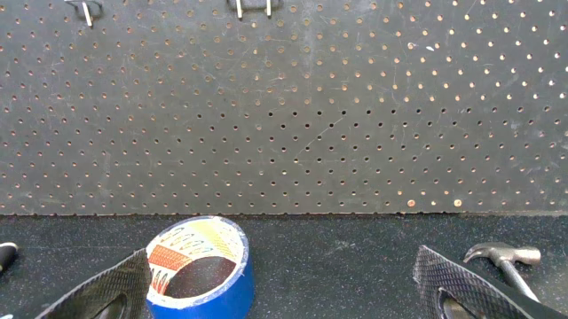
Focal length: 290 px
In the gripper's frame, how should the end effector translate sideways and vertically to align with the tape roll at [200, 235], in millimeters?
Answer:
You'd move 78 millimeters to the left and 111 millimeters down.
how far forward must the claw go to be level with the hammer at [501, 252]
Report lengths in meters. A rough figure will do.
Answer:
Something like 0.12 meters.
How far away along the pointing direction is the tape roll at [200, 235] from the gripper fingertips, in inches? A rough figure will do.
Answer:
5 inches more.
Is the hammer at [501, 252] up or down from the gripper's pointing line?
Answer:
In the tool frame, the vertical direction toward the hammer at [501, 252] is down.
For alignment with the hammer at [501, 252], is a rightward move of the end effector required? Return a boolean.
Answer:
True
